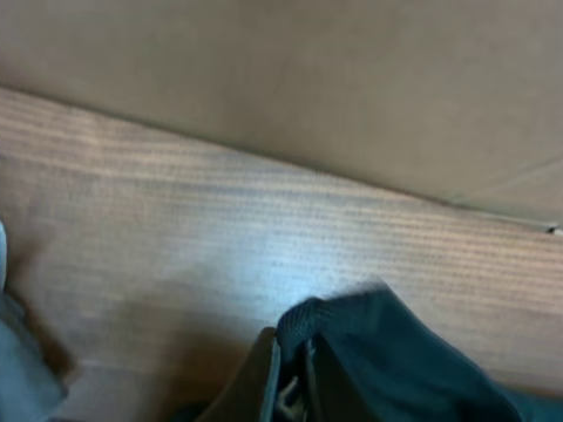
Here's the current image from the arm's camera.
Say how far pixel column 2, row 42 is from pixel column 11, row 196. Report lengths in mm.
94 mm.
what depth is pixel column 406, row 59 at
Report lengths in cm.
17.6 cm.
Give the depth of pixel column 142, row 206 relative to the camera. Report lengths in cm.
27.0 cm.
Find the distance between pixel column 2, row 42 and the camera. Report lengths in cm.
21.7 cm.
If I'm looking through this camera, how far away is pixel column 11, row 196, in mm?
251 mm.
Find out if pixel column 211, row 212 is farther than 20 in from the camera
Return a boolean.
False
